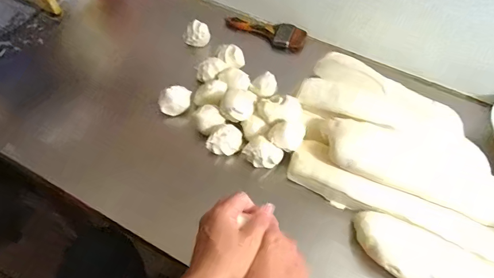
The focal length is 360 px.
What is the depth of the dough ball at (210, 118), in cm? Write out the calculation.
Endpoints: (196, 126), (218, 110)
Physical size ≈ 5.2 cm
Size in pixels = √((218 - 196)² + (126 - 110)²) = 27 px
Depth = focal length · physical size / size in pixels = 360 · 5.2 / 27 = 69.3 cm
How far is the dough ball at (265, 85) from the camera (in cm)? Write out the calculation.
Endpoints: (267, 70), (267, 97)
Physical size ≈ 5.3 cm
Size in pixels = 97 - 70 = 27 px
Depth = focal length · physical size / size in pixels = 360 · 5.3 / 27 = 70.7 cm
